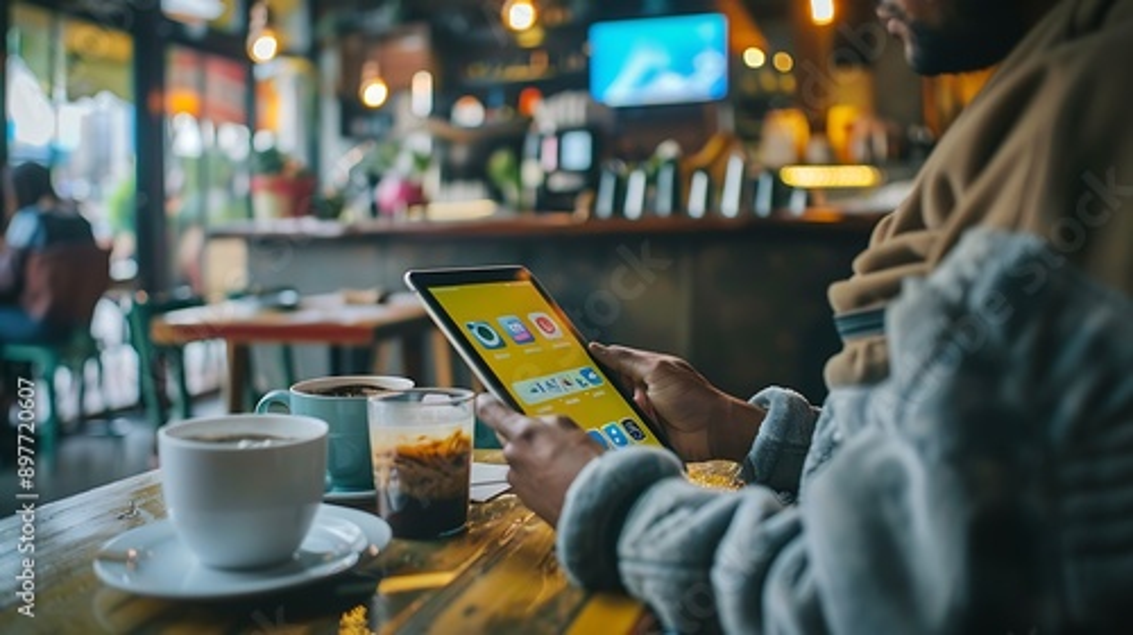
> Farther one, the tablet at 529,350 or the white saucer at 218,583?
The tablet.
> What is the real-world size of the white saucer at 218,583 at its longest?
0.156 m.
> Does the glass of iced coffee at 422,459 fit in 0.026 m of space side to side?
Nope.
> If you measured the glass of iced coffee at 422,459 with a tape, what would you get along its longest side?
0.085 m.
